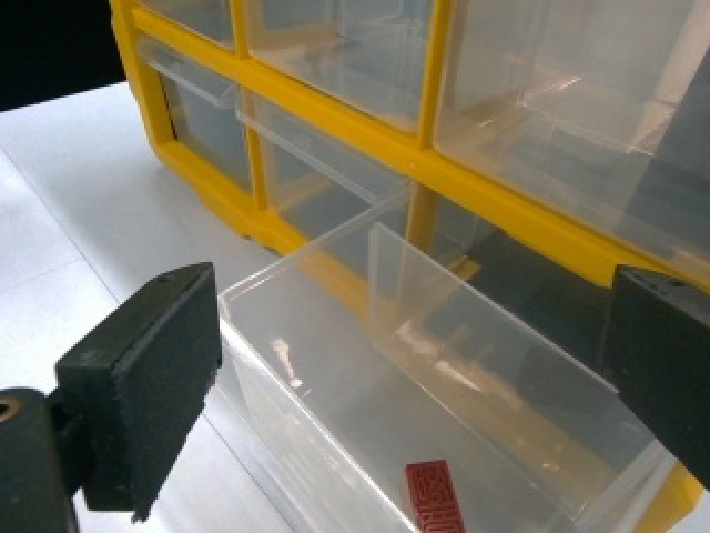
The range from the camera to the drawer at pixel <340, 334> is 22 cm.
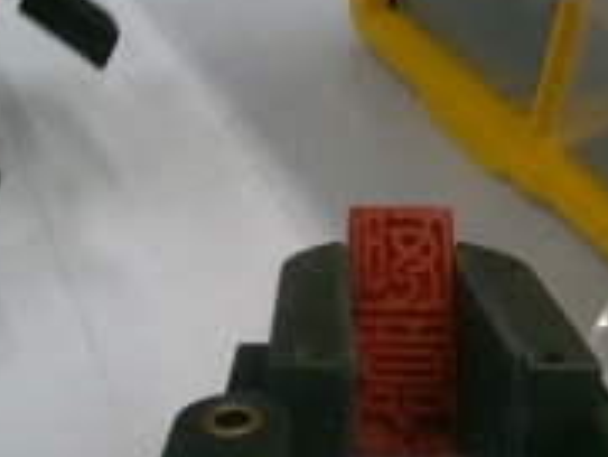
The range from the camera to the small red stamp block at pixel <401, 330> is 9 cm.
